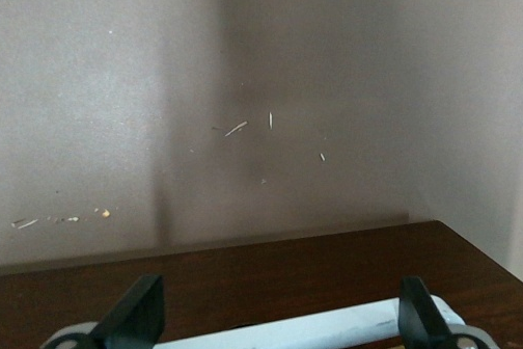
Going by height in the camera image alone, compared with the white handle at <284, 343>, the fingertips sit higher.
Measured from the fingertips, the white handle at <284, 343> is 2 centimetres away.
